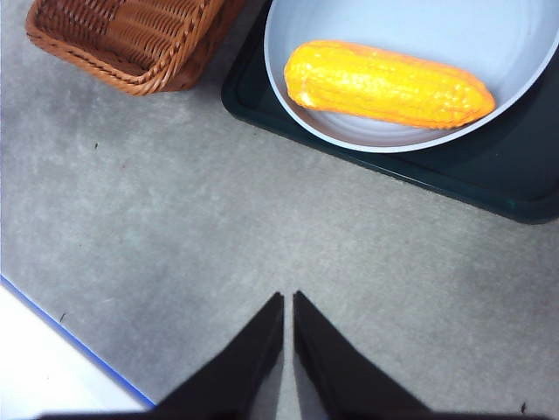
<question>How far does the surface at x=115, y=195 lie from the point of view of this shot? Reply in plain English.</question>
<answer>I'd say 356 mm.</answer>
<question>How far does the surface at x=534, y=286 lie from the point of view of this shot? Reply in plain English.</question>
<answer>I'd say 229 mm.</answer>
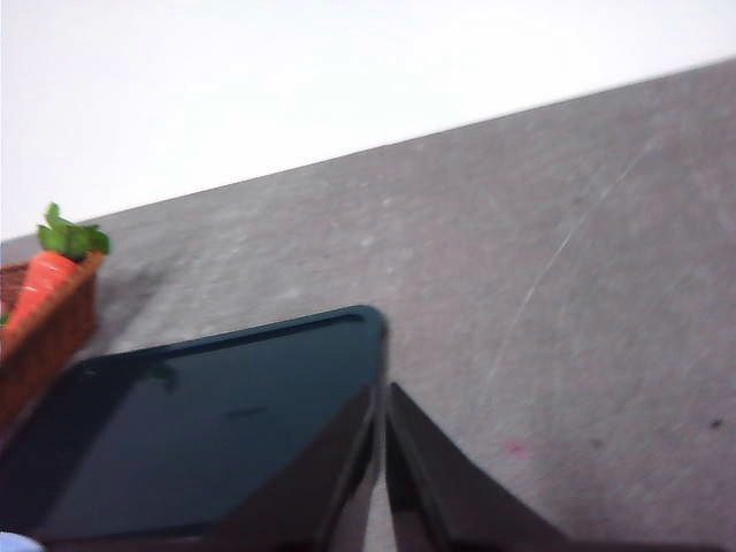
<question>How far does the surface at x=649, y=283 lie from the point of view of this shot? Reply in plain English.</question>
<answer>I'd say 323 mm.</answer>
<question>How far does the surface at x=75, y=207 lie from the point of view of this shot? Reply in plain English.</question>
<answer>I'd say 784 mm.</answer>
